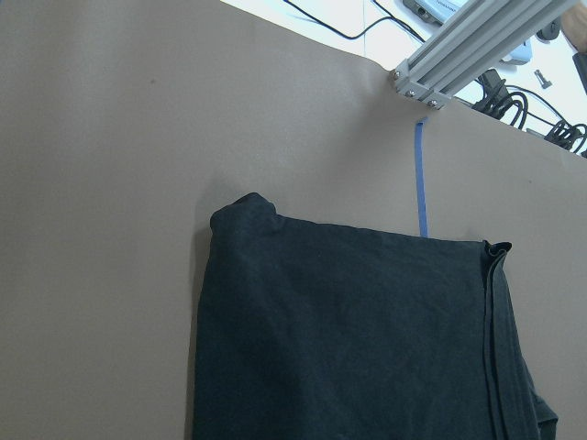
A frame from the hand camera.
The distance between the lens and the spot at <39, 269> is 0.267 meters.
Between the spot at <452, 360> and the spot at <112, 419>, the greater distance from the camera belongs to the spot at <452, 360>.
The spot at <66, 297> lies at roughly 0.268 meters from the camera.
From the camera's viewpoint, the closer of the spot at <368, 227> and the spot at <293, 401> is the spot at <293, 401>.
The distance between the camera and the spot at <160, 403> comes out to 0.274 meters.
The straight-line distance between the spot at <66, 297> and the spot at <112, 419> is 0.080 meters.
